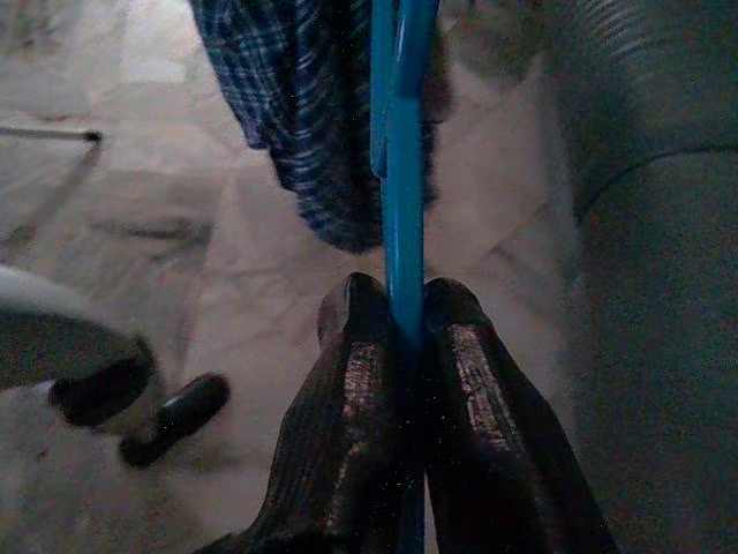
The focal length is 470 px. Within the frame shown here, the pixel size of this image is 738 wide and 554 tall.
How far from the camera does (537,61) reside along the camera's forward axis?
3.548 feet

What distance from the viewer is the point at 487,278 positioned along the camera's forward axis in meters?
0.85

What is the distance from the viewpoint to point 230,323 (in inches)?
31.87

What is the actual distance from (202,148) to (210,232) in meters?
0.23

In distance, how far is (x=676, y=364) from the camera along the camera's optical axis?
1.269 feet

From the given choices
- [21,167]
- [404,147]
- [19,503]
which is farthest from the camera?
[21,167]

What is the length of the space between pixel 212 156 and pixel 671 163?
860 mm

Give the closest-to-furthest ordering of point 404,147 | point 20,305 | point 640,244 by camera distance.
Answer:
1. point 404,147
2. point 20,305
3. point 640,244

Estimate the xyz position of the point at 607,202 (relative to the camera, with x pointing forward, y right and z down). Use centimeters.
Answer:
(50.0, 26.1, -7.3)

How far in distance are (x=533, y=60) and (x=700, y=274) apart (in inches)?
33.69

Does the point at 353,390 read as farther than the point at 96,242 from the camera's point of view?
No

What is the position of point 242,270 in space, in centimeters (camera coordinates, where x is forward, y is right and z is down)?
(86.3, -22.9, 0.0)

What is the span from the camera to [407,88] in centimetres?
8.7

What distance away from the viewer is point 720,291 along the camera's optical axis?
381 mm

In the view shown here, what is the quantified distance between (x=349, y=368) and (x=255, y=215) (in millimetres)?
898

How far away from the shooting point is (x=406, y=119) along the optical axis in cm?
8.7

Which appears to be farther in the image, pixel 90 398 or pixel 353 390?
pixel 90 398

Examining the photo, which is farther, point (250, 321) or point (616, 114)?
point (250, 321)

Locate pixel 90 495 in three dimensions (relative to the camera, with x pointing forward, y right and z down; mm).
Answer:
(695, -413, 338)

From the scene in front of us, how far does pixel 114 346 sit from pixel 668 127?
0.57 meters

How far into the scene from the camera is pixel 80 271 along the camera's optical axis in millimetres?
878

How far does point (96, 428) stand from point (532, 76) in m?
1.07

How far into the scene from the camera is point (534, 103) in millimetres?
1017
